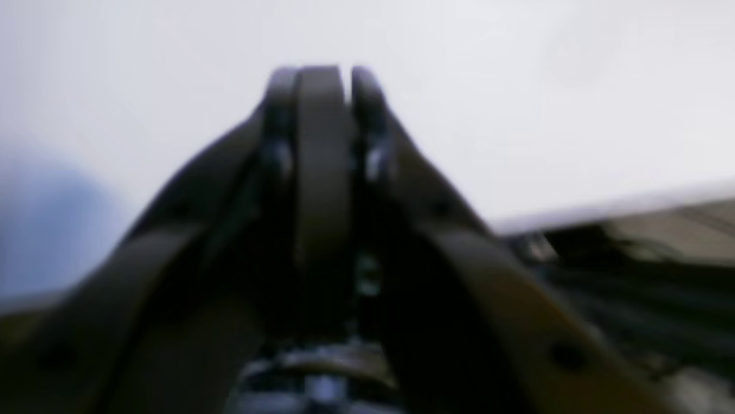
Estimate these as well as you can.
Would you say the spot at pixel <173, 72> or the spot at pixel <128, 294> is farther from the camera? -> The spot at pixel <173, 72> lies farther out.
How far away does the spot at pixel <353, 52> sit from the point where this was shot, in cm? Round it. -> Its depth is about 18 centimetres.
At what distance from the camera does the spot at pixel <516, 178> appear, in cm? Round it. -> 18 centimetres, roughly.
